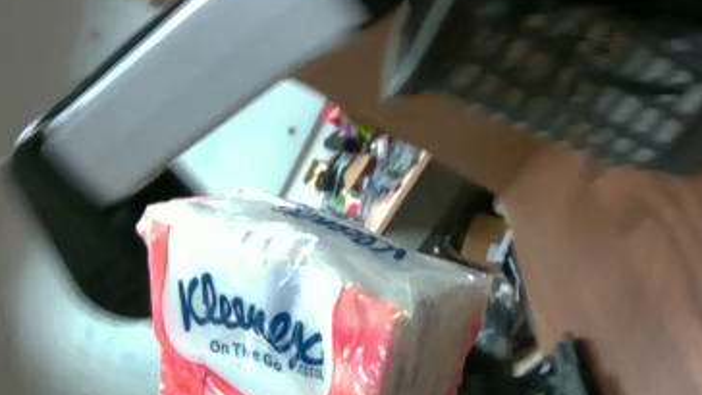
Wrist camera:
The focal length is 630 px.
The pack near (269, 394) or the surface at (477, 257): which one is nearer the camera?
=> The pack near (269, 394)
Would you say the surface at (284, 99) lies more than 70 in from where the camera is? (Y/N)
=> Y
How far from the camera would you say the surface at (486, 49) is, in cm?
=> 48.4 cm
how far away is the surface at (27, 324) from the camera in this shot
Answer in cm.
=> 307.6 cm
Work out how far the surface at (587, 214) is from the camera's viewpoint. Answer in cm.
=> 69.3 cm
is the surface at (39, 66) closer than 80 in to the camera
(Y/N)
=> N
